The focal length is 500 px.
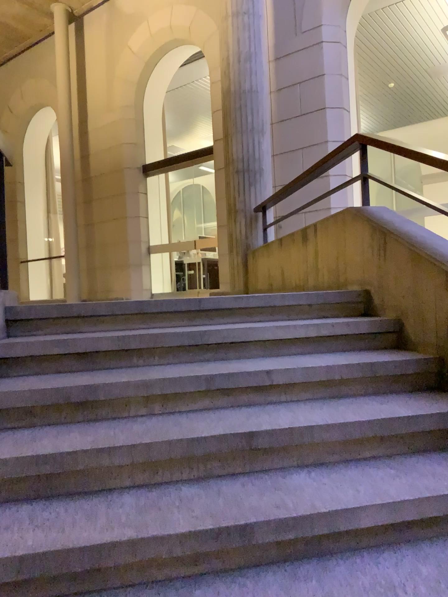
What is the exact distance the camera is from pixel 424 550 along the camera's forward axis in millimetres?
1442

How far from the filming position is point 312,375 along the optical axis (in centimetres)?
211

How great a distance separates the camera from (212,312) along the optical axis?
2674mm

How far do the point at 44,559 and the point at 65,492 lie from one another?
32 centimetres

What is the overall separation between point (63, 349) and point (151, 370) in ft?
1.59

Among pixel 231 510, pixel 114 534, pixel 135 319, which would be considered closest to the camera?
pixel 114 534

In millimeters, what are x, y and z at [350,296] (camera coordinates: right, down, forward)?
(723, 24, 2832)

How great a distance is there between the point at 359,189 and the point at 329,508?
215 centimetres

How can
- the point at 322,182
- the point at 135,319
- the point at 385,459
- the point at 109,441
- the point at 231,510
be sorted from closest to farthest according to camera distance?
1. the point at 231,510
2. the point at 109,441
3. the point at 385,459
4. the point at 135,319
5. the point at 322,182

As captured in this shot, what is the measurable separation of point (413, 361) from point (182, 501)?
1258 mm

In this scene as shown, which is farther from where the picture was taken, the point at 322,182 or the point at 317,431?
the point at 322,182

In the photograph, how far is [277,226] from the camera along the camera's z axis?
4.56m

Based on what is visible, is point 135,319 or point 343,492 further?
point 135,319

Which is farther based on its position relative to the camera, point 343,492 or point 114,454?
point 114,454

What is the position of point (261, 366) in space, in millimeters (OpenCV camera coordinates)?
(160, 311, 2084)

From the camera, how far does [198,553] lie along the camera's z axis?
4.50 ft

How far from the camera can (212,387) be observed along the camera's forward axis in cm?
205

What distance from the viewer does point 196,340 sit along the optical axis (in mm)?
2373

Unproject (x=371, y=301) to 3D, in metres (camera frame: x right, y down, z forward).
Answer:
(0.84, 0.05, 2.81)

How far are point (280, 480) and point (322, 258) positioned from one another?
2.11 metres

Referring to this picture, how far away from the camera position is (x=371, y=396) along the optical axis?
6.88 ft

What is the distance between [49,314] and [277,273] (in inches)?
92.1

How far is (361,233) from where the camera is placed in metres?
2.89
